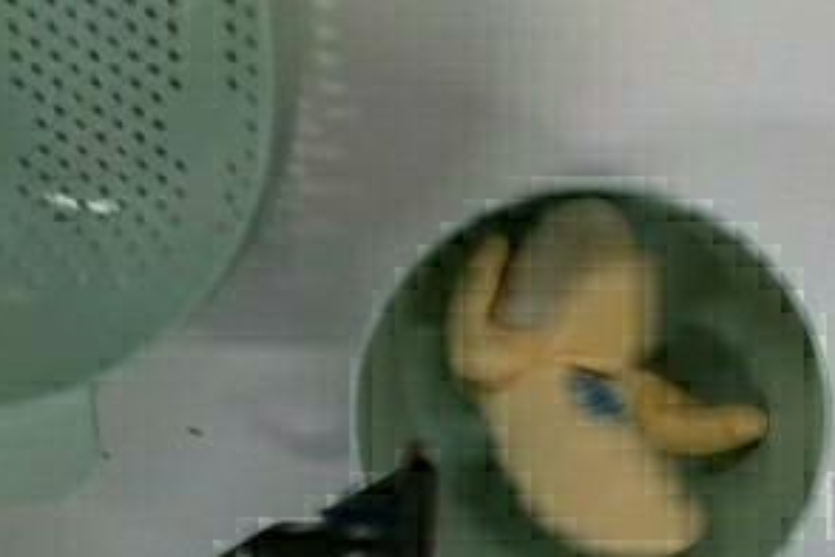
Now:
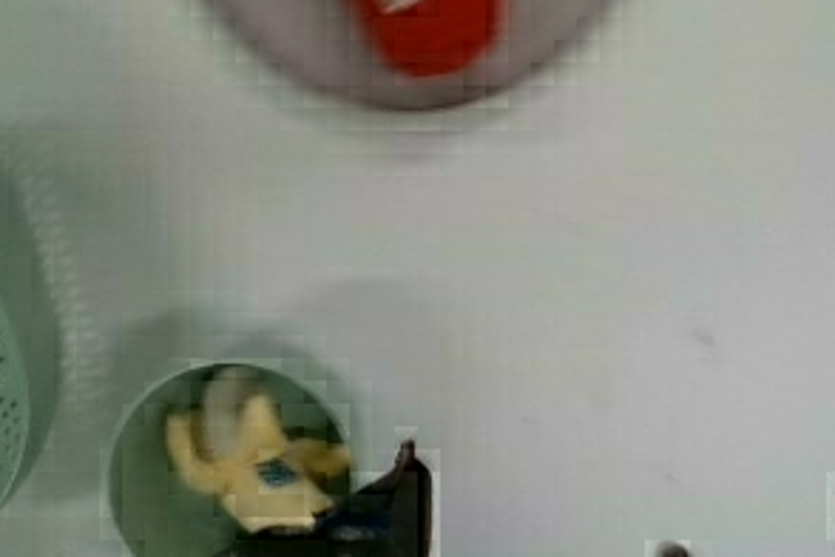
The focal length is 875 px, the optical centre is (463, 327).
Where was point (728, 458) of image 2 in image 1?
out of view
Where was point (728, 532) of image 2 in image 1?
out of view
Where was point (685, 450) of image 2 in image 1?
out of view
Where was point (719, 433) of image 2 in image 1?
out of view
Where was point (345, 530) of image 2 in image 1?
on the gripper
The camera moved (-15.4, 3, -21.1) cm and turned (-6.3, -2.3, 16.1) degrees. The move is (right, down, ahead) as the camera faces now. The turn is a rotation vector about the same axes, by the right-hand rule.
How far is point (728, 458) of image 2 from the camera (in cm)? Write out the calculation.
In image 1: out of view, so can't triangulate
Estimated depth ≈ 44.8 cm
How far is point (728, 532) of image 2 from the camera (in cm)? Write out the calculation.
In image 1: out of view, so can't triangulate
Estimated depth ≈ 44.8 cm
